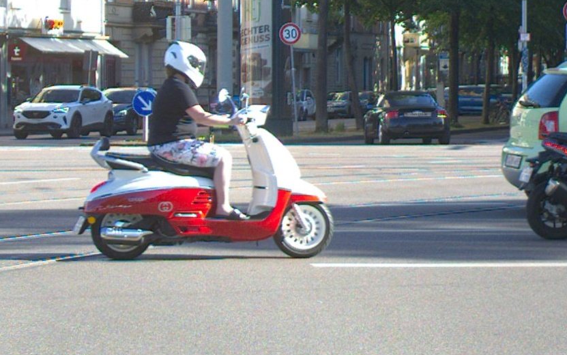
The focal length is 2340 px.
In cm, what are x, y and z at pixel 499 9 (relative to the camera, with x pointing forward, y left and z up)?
(7957, -736, 568)

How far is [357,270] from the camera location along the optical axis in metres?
16.7

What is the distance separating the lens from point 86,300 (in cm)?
1442

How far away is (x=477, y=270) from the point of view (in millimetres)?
16836

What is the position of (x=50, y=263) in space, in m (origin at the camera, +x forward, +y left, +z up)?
(16.94, 1.69, -0.62)

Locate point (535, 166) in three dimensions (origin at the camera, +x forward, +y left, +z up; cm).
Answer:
(1924, -206, 9)

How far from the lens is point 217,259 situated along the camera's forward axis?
17404mm

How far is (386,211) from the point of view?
75.1 ft

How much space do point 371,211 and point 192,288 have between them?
25.8 ft

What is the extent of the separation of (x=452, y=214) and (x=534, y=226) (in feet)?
9.80

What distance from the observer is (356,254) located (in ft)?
59.2

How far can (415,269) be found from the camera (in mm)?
16846

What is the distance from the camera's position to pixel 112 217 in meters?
17.1

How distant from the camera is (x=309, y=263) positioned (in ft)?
56.7

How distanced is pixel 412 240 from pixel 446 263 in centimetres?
186
